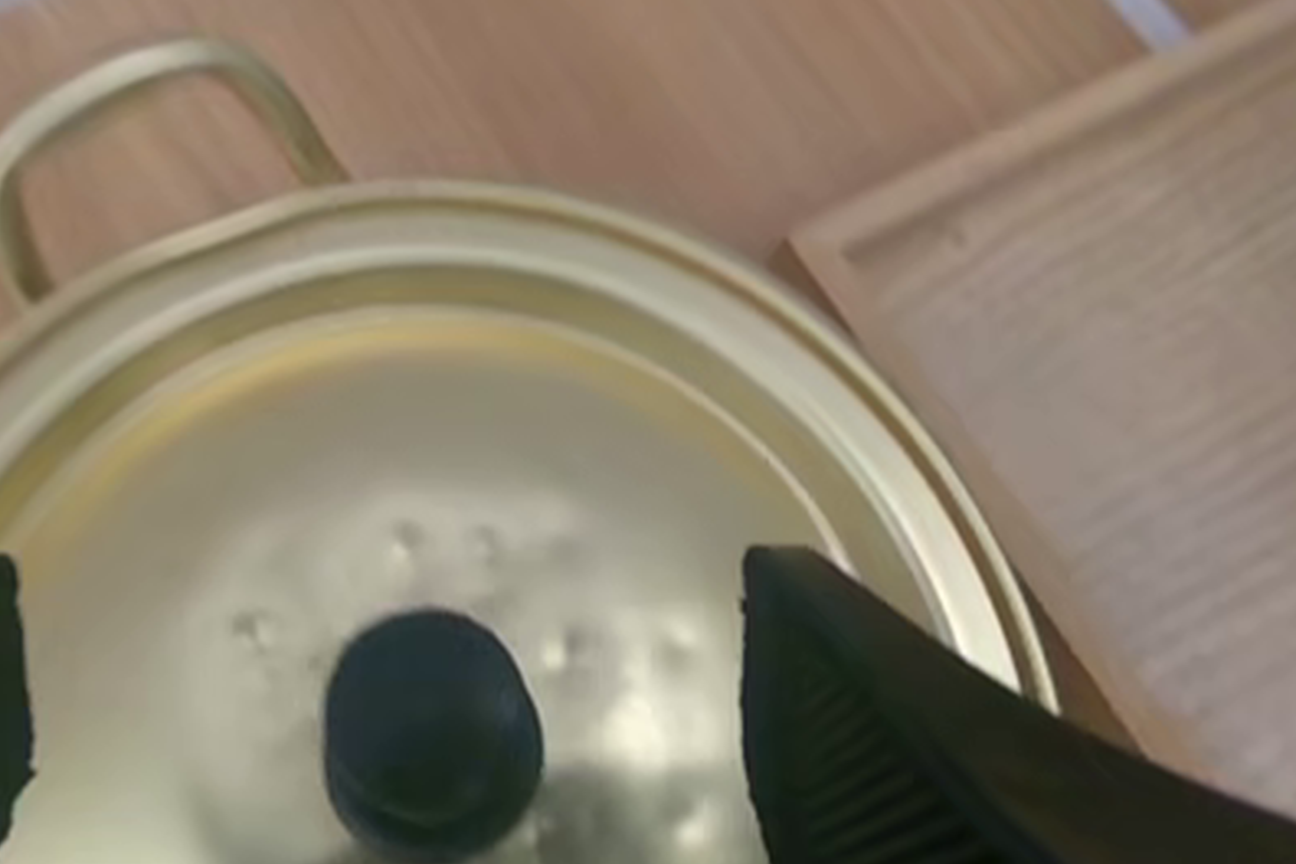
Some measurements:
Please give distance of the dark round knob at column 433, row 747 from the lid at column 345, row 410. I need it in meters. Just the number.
0.059
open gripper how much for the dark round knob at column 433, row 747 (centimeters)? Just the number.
2.6
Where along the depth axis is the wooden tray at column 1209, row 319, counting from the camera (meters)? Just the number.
0.273
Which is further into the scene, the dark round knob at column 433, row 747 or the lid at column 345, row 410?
lid
